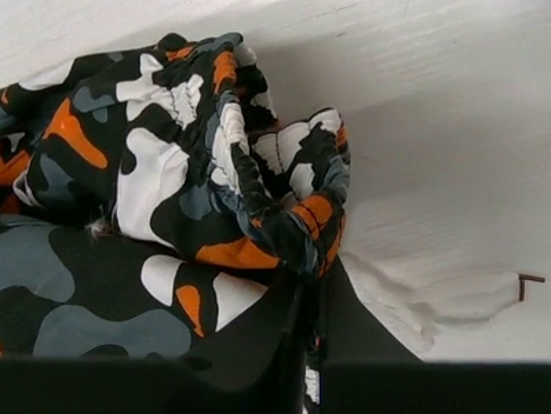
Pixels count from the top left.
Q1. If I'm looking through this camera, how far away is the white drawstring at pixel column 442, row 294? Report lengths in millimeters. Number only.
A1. 248

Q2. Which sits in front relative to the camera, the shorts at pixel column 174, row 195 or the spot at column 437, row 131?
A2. shorts at pixel column 174, row 195

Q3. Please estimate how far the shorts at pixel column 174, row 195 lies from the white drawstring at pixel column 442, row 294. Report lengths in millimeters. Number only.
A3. 149

